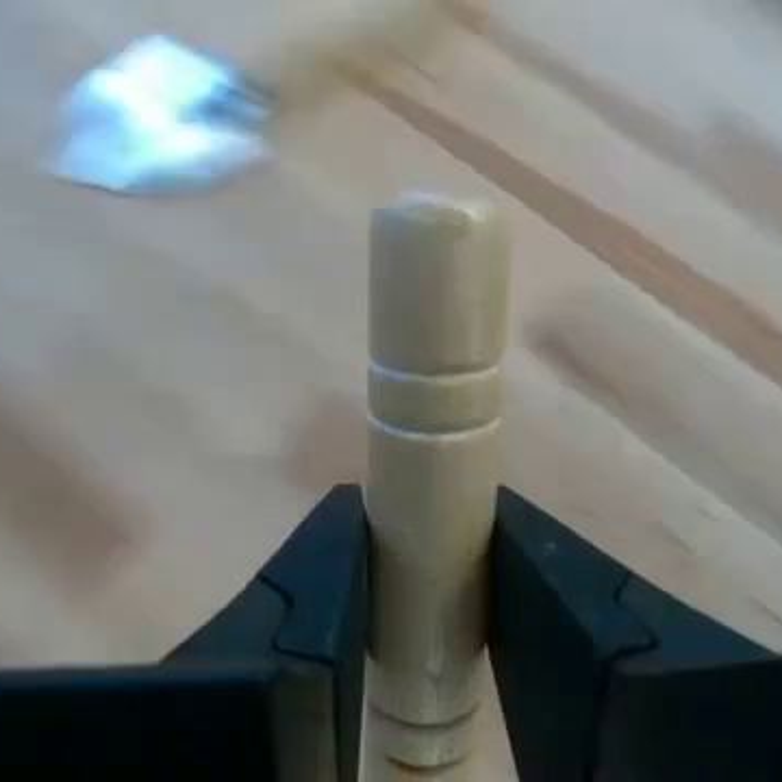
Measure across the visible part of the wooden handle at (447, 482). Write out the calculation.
Real size ~ 1.7 cm
Endpoints: (368, 481), (498, 483)
Size in the image = sqrt((498 - 368)**2 + (483 - 481)**2) = 130 px
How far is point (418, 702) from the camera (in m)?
0.09
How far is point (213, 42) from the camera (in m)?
0.28
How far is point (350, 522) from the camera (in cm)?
9.0
